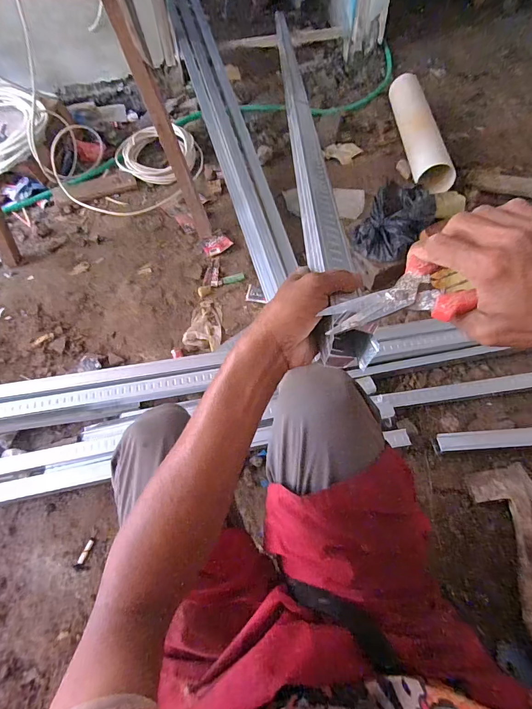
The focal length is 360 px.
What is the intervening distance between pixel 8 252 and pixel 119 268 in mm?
324

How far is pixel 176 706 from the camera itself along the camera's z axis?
0.335 m

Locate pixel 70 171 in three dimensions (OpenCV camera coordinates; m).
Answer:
(-0.725, -0.679, 1.336)

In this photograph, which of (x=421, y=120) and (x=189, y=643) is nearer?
(x=189, y=643)

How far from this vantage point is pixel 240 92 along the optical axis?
5.268 feet

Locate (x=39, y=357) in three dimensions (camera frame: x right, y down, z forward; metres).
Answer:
(-0.605, 0.008, 0.961)

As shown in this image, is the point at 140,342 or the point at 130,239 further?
the point at 130,239

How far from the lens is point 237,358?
0.284 meters

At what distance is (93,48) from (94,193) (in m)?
0.702

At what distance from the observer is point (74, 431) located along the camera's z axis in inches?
34.16

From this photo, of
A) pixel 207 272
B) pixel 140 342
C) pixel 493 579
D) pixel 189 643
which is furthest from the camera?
pixel 207 272

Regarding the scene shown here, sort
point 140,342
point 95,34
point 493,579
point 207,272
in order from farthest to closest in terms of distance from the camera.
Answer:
point 95,34 > point 207,272 > point 140,342 > point 493,579

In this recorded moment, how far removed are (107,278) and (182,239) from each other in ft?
0.900

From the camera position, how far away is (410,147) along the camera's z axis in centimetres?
123.1

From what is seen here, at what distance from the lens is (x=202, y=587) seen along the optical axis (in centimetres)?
39.2

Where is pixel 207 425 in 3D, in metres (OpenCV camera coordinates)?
(-0.046, 0.056, 0.284)

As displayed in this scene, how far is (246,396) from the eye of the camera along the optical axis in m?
0.289

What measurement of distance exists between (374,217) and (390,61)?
112.8cm

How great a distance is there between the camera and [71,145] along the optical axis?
4.312 ft

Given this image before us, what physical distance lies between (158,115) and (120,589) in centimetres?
103.5

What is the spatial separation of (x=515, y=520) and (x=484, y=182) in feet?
3.434

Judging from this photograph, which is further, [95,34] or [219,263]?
[95,34]

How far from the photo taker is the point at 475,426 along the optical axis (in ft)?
2.582
